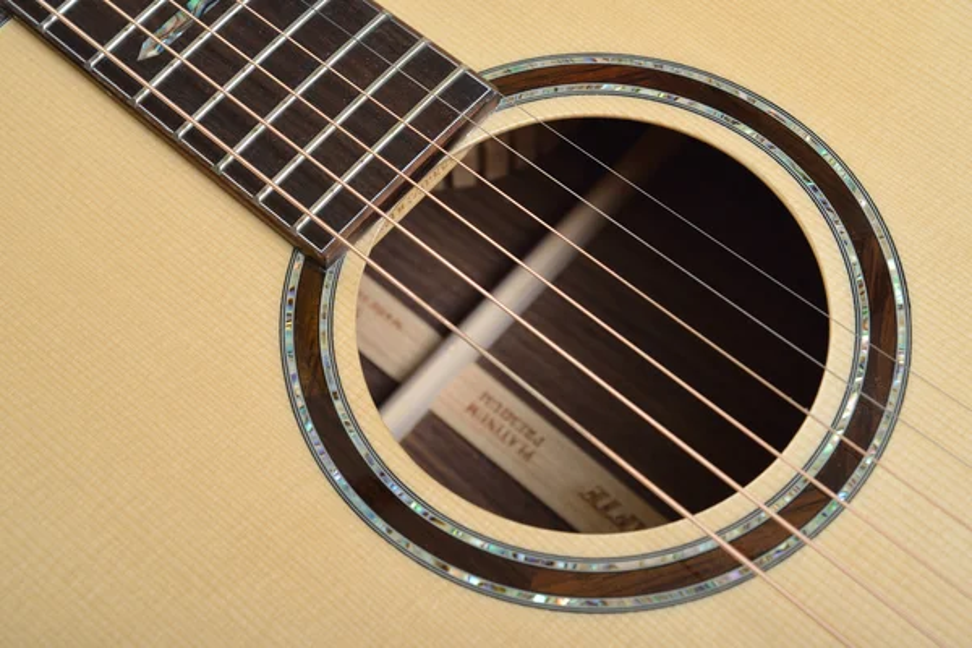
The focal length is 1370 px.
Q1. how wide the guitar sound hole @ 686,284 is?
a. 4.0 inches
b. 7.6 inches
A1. a. 4.0 inches

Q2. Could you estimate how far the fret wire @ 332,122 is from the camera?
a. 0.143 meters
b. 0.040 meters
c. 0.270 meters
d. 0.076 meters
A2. c. 0.270 meters

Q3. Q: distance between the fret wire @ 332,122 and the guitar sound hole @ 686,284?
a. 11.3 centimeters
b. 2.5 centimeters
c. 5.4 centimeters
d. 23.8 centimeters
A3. a. 11.3 centimeters

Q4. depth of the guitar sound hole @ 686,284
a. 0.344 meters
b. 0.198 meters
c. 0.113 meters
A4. a. 0.344 meters

